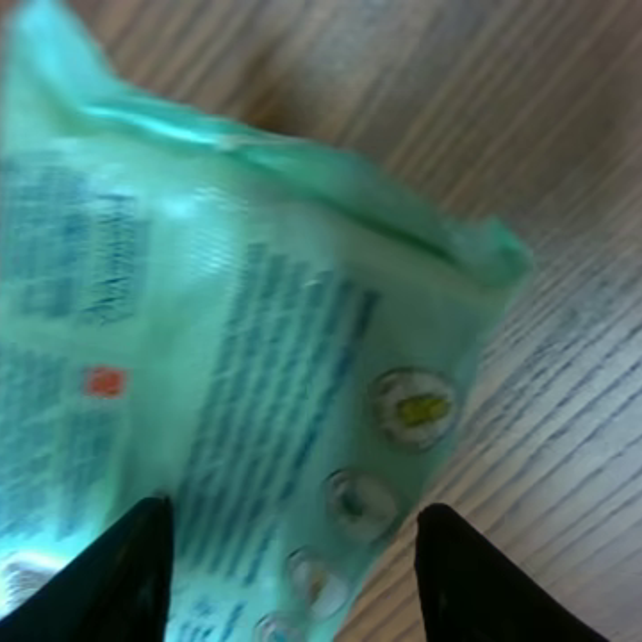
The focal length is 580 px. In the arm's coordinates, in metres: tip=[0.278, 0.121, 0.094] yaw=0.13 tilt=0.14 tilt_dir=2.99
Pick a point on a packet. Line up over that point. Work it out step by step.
Packet: pixel (246, 304)
Spot straight below the gripper: (299, 531)
Offset right in the image ≈ -0.007 m
Offset up in the image ≈ 0.041 m
Image right, in the arm's axes = (cos(yaw), sin(yaw)) = (cos(0.13), sin(0.13)) = (0.992, 0.130)
Image up, in the arm's axes = (-sin(yaw), cos(yaw)) = (-0.130, 0.992)
Move = offset right × image right + offset up × image up = -0.007 × (0.992, 0.130) + 0.041 × (-0.130, 0.992) = (-0.012, 0.040) m
New position = tip + move = (0.278, 0.121) + (-0.012, 0.040) = (0.266, 0.161) m
Distance to move = √((-0.012)² + 0.040²) = 0.042 m
Already lined up (within 0.02 m)? 0.042 ≥ 0.02, so no
